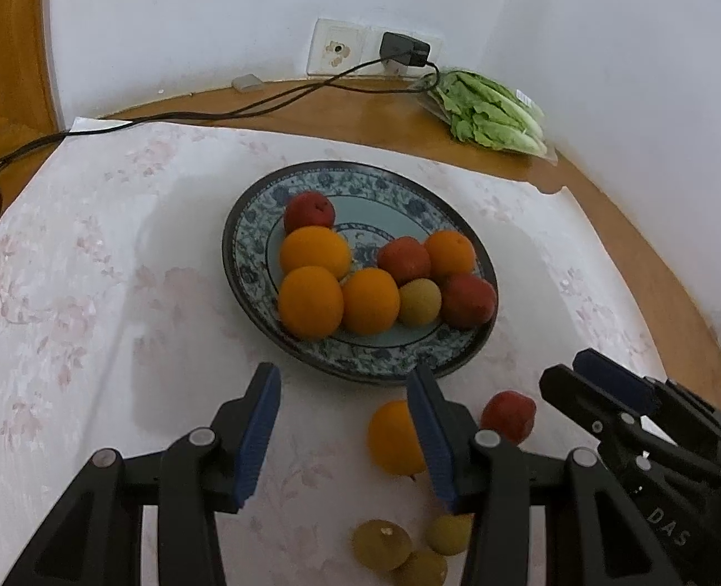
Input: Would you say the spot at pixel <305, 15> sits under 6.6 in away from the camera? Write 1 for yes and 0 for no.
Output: 0
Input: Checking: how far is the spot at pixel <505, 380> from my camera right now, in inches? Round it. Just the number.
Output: 8
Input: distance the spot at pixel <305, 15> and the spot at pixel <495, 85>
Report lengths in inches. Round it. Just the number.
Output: 11
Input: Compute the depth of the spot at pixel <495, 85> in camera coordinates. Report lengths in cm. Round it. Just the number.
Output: 41
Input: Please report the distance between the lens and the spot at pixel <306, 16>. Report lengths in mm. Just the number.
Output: 328
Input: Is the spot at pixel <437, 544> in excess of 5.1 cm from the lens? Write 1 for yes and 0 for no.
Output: 1
